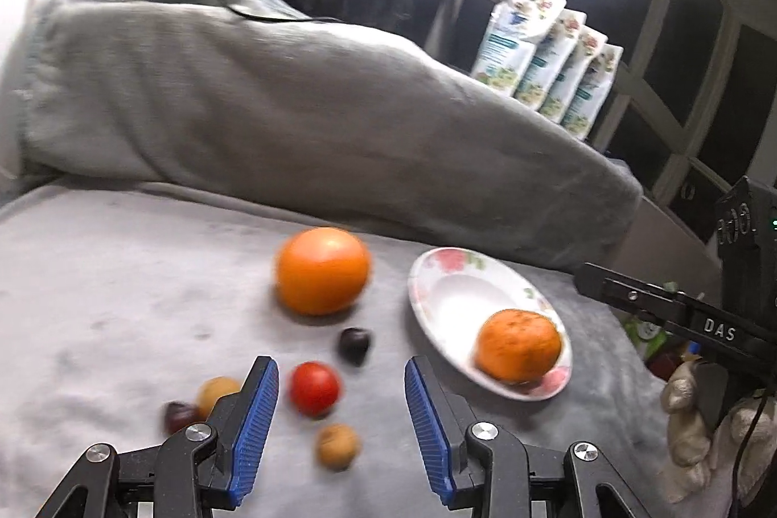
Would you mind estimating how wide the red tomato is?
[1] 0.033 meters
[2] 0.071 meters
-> [1]
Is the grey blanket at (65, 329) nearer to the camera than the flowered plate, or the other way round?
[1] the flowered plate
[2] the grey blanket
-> [2]
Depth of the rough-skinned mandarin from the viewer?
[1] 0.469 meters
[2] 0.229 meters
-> [2]
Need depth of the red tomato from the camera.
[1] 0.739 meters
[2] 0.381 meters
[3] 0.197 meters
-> [3]
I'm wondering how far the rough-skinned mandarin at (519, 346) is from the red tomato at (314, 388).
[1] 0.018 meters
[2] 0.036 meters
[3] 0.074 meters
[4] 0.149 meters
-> [4]
